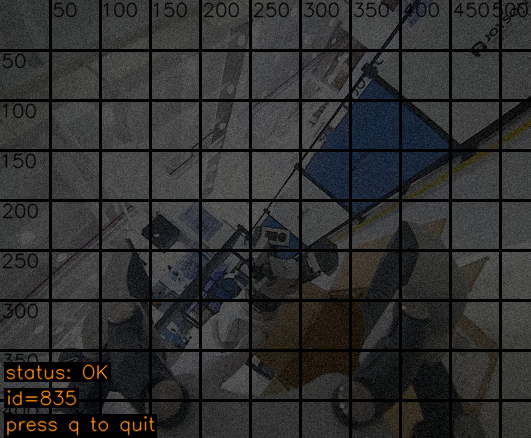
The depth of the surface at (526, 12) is 1.4m.
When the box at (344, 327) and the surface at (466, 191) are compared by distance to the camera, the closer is the box at (344, 327).
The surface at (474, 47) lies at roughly 1.6m from the camera.
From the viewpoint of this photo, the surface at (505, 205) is 1.4m away.
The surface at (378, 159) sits 2.7m from the camera.
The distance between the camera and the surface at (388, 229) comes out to 2.6m.
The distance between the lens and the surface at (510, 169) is 1.6m.
